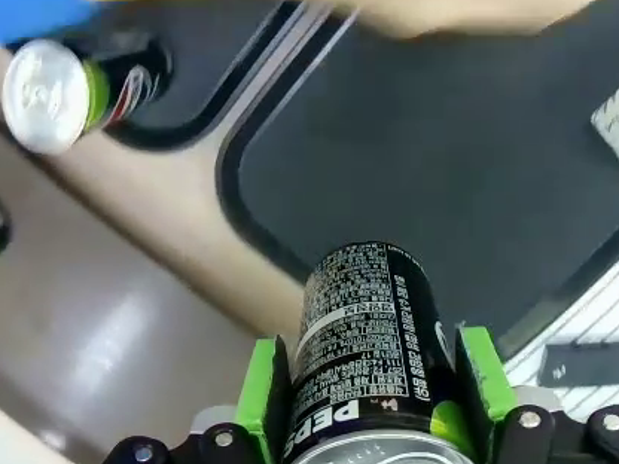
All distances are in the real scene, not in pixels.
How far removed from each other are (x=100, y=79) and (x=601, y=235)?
1.120 feet

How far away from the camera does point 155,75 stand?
12.13 inches

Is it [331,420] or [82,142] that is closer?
[331,420]

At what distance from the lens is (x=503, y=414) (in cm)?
11.7

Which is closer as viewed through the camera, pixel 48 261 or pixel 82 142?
pixel 82 142

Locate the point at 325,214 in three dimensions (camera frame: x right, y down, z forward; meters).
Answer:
(0.011, -0.012, 0.367)

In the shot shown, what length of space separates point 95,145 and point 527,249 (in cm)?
31.8

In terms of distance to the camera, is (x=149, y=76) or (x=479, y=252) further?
(x=479, y=252)

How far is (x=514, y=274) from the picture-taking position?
14.66 inches

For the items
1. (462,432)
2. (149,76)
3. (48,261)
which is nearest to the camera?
(462,432)

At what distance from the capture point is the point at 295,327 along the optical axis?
0.411 metres

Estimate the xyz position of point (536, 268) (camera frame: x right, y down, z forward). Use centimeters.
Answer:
(16.4, 2.8, 36.9)

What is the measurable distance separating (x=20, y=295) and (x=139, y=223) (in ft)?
0.498

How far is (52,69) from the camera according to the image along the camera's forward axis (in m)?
0.224

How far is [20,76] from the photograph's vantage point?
0.226 meters

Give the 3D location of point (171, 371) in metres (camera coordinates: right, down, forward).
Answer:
(-0.119, 0.119, 0.444)

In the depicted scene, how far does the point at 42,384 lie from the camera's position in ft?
1.569

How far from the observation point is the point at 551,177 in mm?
339

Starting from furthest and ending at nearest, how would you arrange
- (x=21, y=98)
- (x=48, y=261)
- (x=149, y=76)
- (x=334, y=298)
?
1. (x=48, y=261)
2. (x=149, y=76)
3. (x=21, y=98)
4. (x=334, y=298)

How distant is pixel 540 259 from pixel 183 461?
1.041 ft

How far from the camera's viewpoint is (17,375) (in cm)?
47.9

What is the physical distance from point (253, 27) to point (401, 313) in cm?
22.3

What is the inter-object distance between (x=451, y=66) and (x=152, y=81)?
18.4 cm
